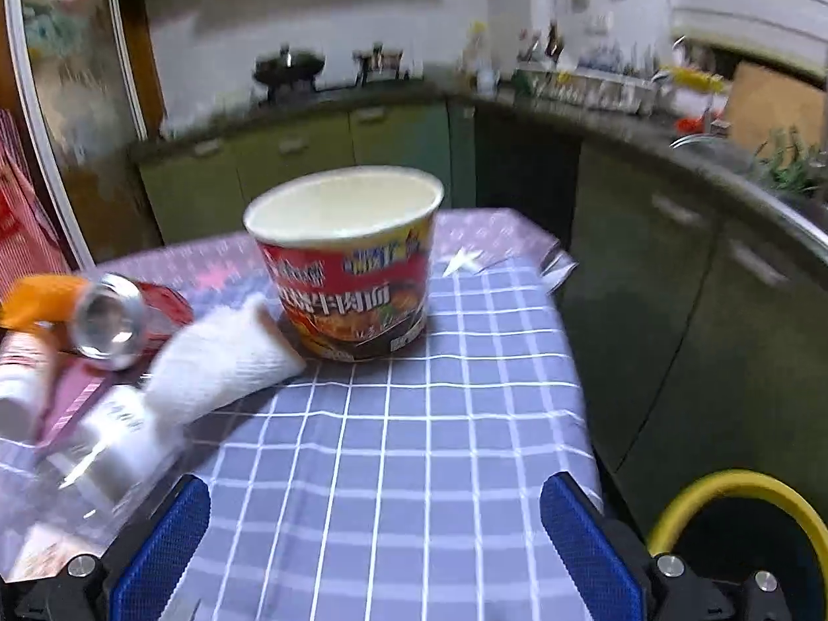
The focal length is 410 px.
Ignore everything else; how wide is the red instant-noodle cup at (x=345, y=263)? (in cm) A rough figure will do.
That'd be about 9 centimetres.
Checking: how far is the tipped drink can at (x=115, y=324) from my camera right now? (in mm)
214 millimetres, roughly.
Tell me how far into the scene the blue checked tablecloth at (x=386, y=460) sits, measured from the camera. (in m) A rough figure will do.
Its depth is about 0.22 metres.
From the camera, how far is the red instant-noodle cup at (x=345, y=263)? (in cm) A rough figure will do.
Around 20 centimetres.
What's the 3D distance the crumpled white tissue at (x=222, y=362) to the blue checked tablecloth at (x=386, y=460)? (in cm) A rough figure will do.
Straight line: 11 centimetres.
